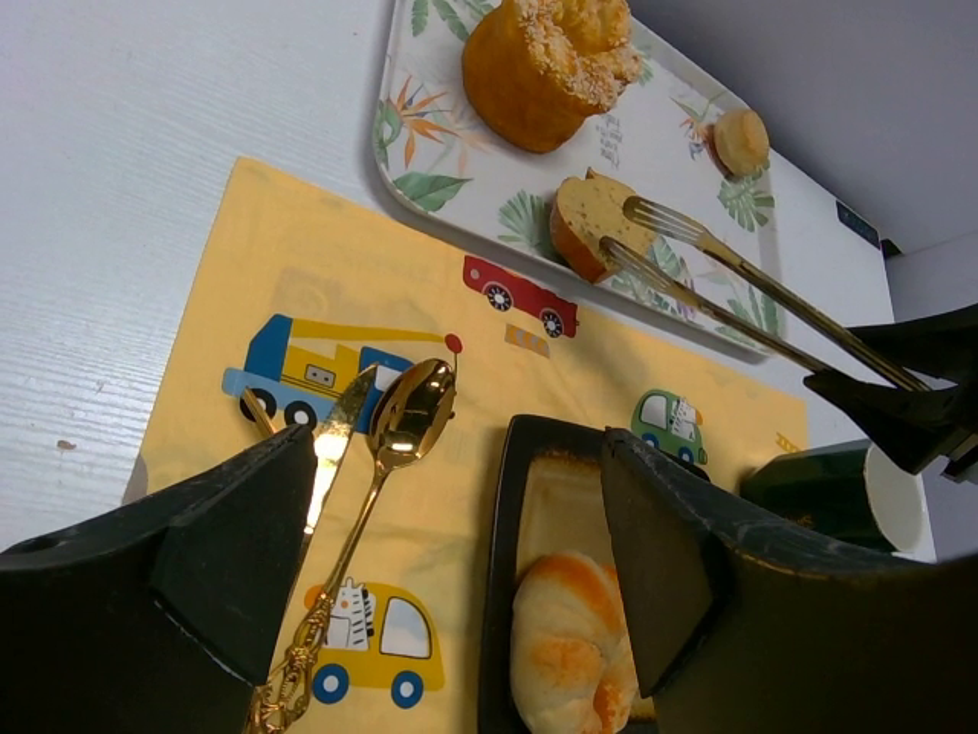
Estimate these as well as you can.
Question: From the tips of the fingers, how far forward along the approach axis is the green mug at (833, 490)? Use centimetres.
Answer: Close to 13.0 cm.

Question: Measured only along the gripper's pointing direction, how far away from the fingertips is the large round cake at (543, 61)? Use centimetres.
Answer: 32.3 cm more.

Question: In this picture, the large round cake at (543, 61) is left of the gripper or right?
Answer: Right, I think.

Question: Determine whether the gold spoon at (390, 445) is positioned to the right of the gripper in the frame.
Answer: No.

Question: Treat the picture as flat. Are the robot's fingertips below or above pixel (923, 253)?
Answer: The robot's fingertips appear below pixel (923, 253) in the picture.

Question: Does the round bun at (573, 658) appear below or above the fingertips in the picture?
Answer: The round bun at (573, 658) appears below the fingertips in the picture.

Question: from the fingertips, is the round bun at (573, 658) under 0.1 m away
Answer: No.

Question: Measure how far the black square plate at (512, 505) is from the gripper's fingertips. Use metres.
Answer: Around 0.218 m, I'd say.

